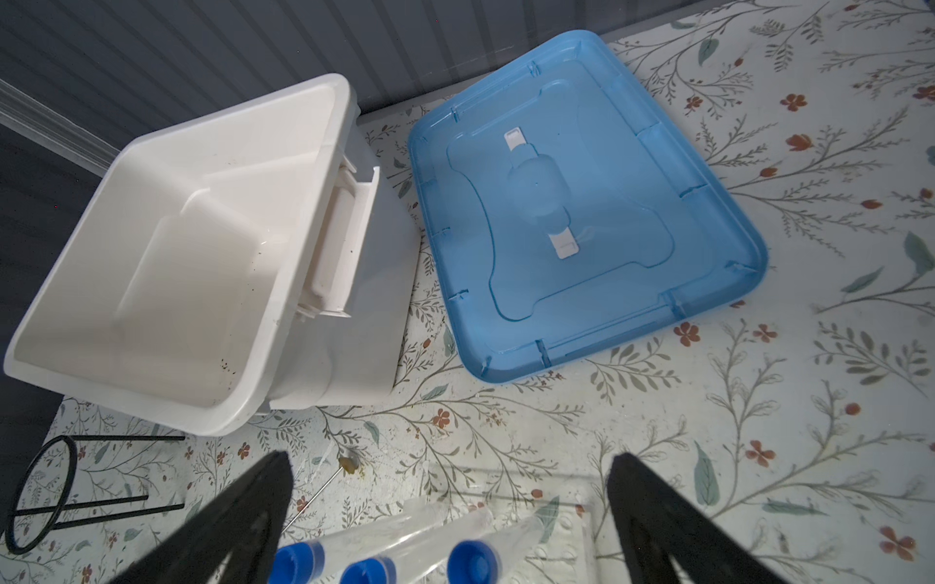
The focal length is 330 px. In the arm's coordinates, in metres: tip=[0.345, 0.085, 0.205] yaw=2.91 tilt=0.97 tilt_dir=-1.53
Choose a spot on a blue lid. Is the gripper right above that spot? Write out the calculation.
Blue lid: pixel (582, 202)
Going straight down, the gripper lands at: (537, 460)
Gap right in the image ≈ 0.069 m
Gap up in the image ≈ 0.205 m
Image right, in the arm's axes = (cos(yaw), sin(yaw)) = (cos(2.91), sin(2.91)) = (-0.973, 0.230)
Image up, in the arm's axes = (-sin(yaw), cos(yaw)) = (-0.230, -0.973)
Move = gap right × image right + gap up × image up = 0.069 × (-0.973, 0.230) + 0.205 × (-0.230, -0.973) = (-0.114, -0.184) m
Target = tip + move = (0.345, 0.085) + (-0.114, -0.184) = (0.231, -0.099) m
Distance to move = √((-0.114)² + (-0.184)²) = 0.216 m
Lined up (within 0.02 m)? 0.216 ≥ 0.02, so no
